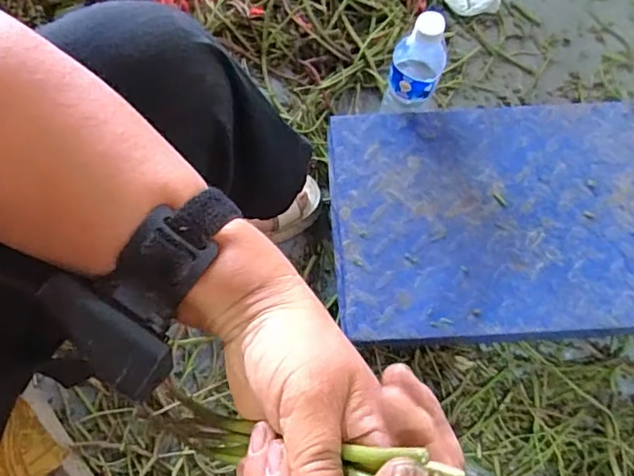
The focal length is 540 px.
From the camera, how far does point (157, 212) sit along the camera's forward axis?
0.803 feet

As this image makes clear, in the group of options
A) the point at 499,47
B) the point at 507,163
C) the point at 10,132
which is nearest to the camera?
the point at 10,132

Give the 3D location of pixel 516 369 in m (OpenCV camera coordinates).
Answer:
(0.266, 0.176, 0.728)

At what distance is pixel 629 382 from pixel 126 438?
67.1cm

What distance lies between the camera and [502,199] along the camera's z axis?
69.9 centimetres

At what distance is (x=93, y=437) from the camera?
0.669m

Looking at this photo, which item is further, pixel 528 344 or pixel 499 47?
pixel 499 47

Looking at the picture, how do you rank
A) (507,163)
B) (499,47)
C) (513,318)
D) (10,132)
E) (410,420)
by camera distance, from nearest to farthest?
(410,420)
(10,132)
(513,318)
(507,163)
(499,47)

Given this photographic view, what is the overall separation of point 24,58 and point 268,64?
63.8cm

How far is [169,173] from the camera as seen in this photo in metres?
0.252

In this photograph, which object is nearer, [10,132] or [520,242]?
[10,132]

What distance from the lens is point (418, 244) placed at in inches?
26.48

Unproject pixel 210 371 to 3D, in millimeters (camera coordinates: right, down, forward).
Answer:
(-142, 178, 702)

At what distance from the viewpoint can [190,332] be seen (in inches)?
27.95

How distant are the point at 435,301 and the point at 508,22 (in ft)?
1.696

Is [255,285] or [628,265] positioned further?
[628,265]

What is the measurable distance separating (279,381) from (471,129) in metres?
0.593

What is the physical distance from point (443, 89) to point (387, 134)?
204mm

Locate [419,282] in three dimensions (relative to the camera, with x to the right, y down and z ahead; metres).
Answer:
(0.123, 0.054, 0.655)

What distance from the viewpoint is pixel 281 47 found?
839 mm

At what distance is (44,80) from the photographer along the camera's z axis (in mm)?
237

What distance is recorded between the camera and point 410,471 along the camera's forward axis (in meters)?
0.181

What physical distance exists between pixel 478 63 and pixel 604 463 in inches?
23.91
